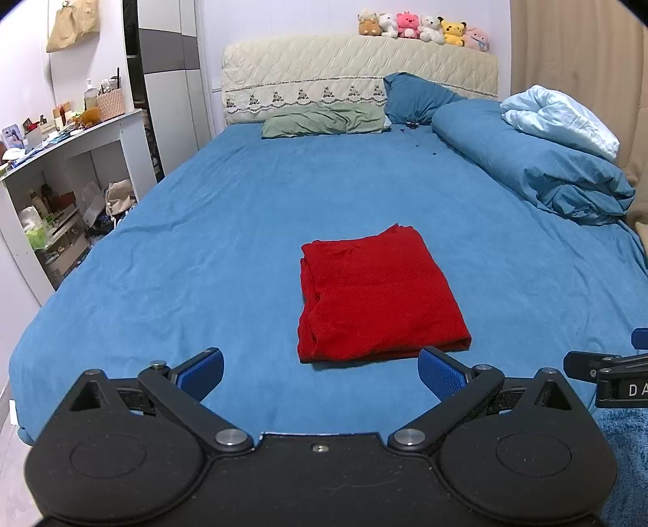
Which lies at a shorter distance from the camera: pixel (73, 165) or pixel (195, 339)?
pixel (195, 339)
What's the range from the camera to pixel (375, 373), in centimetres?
approximately 35.5 cm
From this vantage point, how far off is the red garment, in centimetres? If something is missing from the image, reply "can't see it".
approximately 42.1 cm
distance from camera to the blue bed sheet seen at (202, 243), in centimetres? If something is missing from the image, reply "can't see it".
approximately 61.5 cm
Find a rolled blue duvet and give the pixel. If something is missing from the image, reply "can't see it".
(534, 166)
